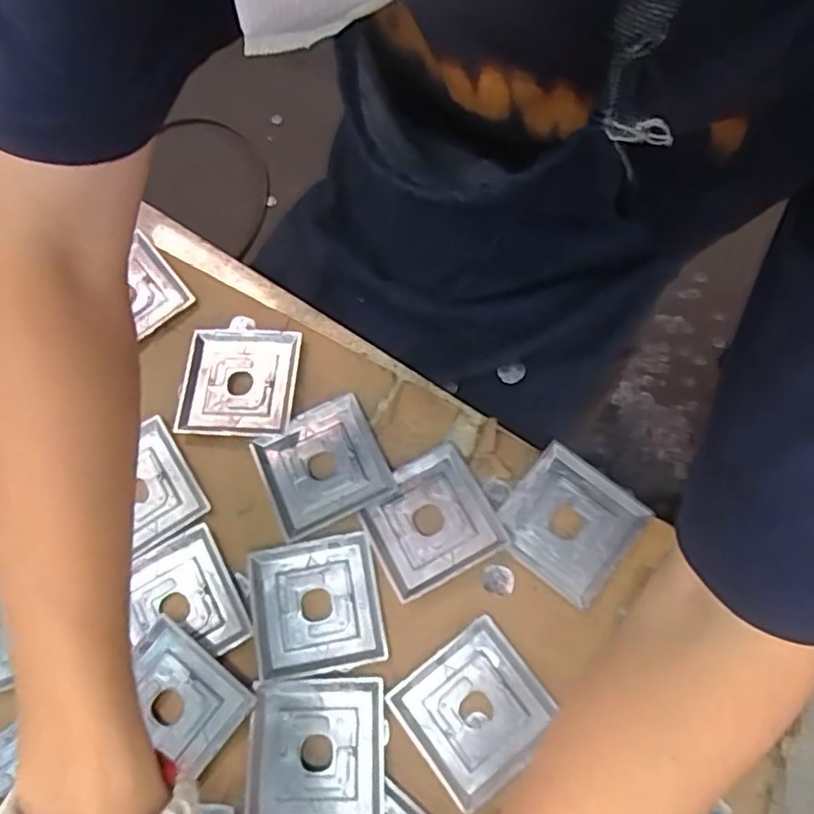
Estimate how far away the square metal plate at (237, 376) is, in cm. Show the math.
Endpoints: (182, 379), (296, 379)
Actual size ≈ 9.1 cm
Apparent size = 296 − 182 = 114 px
Focal length ≈ 620 px
Depth = focal length × actual size ÷ apparent size = 620 × 9.1 ÷ 114 = 49.5 cm
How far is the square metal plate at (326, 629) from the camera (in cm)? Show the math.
Endpoints: (303, 541), (325, 674)
Actual size ≈ 9.6 cm
Apparent size = √((325 − 303)² + (674 − 541)²) = 135 px
Depth = focal length × actual size ÷ apparent size = 620 × 9.6 ÷ 135 = 44.1 cm
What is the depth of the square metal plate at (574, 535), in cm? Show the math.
Endpoints: (514, 486), (618, 562)
Actual size ≈ 9.6 cm
Apparent size = √((618 − 514)² + (562 − 486)²) = 129 px
Depth = focal length × actual size ÷ apparent size = 620 × 9.6 ÷ 129 = 46.1 cm
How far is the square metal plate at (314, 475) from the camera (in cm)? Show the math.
Endpoints: (268, 490), (377, 440)
Actual size ≈ 9.1 cm
Apparent size = √((377 − 268)² + (490 − 440)²) = 120 px
Depth = focal length × actual size ÷ apparent size = 620 × 9.1 ÷ 120 = 47.0 cm
